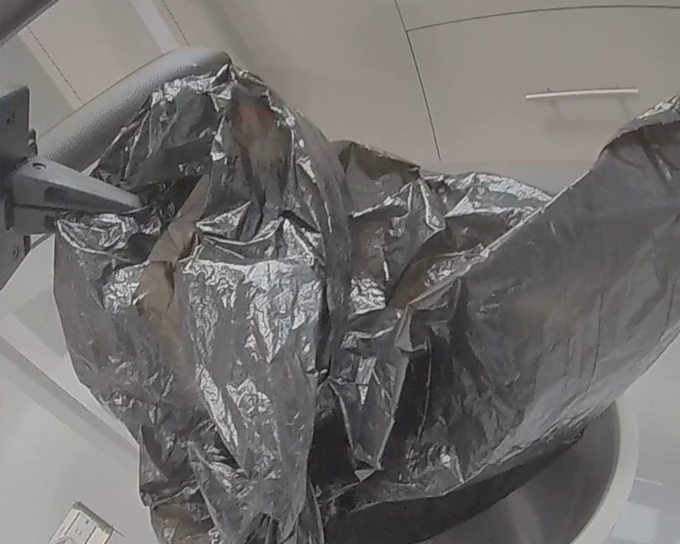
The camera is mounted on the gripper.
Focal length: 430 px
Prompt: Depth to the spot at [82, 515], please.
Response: ~0.538 m

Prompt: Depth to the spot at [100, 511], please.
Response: ~0.534 m

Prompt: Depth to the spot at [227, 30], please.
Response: ~0.717 m

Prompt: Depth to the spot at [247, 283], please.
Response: ~0.136 m

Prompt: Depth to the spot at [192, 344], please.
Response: ~0.132 m

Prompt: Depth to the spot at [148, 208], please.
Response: ~0.212 m

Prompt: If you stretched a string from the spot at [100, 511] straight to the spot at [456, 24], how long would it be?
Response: ~0.894 m

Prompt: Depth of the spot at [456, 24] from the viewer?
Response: ~0.601 m

